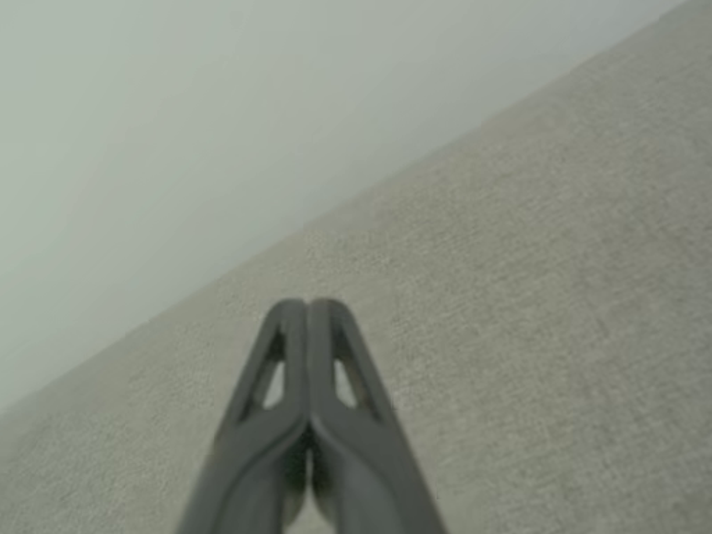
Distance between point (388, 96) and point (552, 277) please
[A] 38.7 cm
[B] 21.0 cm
[A] 38.7 cm
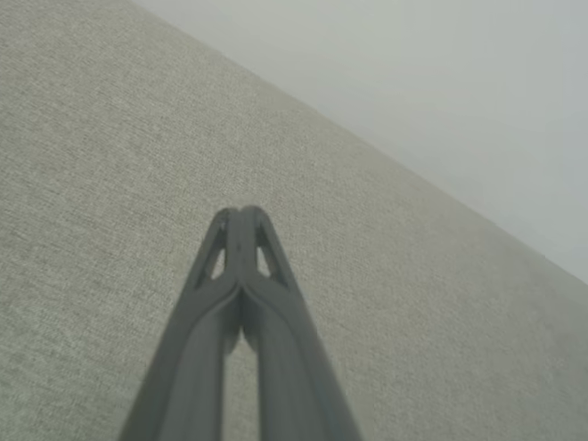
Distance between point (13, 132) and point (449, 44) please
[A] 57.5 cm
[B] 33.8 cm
[A] 57.5 cm
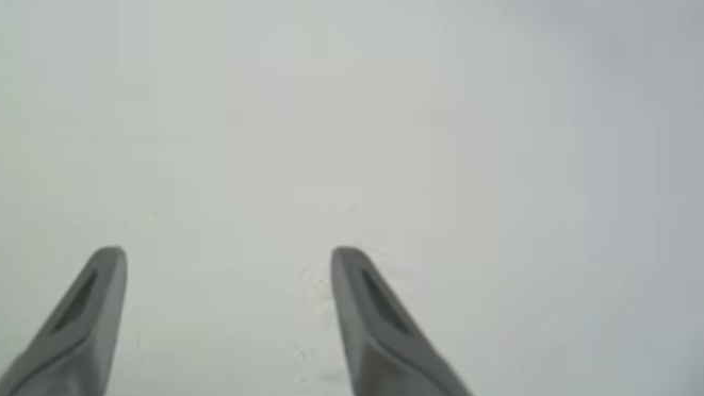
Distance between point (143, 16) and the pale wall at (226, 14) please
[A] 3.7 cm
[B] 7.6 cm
[B] 7.6 cm
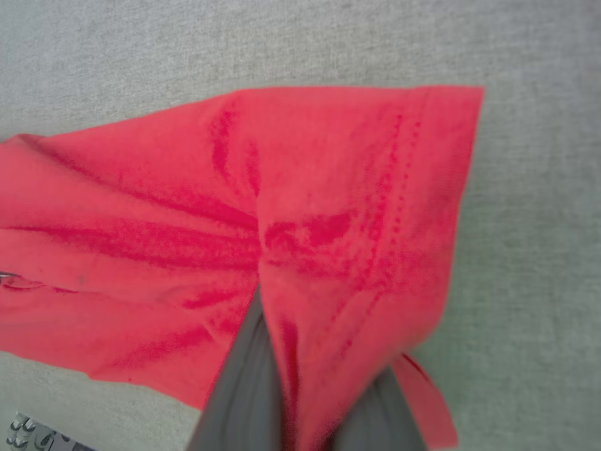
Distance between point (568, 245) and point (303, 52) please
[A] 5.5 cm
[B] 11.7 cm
[B] 11.7 cm
